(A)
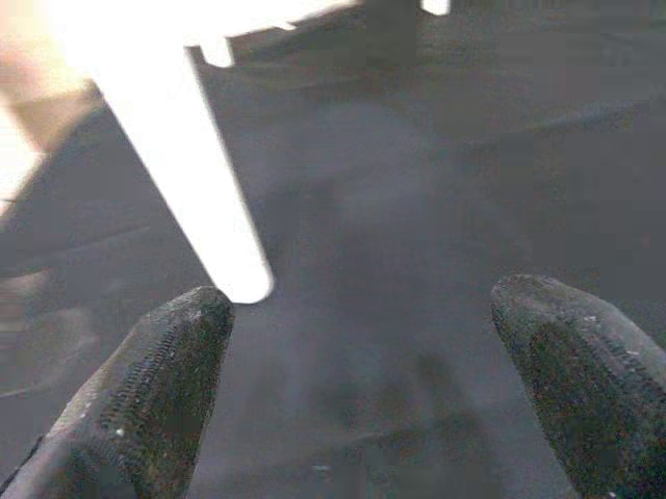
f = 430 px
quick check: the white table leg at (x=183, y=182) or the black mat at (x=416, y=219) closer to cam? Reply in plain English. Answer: The white table leg, it seems.
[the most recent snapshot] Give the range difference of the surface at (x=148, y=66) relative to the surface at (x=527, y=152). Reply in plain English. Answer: My estimate is -156 mm.
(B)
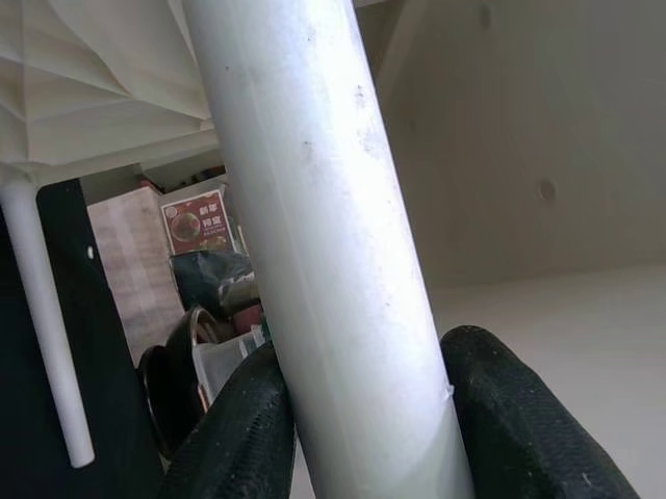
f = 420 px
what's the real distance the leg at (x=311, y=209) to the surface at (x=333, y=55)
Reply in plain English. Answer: Close to 25 mm.
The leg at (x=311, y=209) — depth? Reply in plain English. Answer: Roughly 67 mm from the viewpoint.
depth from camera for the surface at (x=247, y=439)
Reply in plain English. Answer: Maybe 63 mm.
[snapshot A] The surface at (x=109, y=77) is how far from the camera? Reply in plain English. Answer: The camera is 146 mm from the surface at (x=109, y=77).
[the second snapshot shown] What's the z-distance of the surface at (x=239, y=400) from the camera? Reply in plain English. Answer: About 67 mm.
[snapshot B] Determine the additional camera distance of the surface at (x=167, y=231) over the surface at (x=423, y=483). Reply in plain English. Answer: Looks like 1048 mm.
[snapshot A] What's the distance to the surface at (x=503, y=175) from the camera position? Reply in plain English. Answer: 289 mm, roughly.
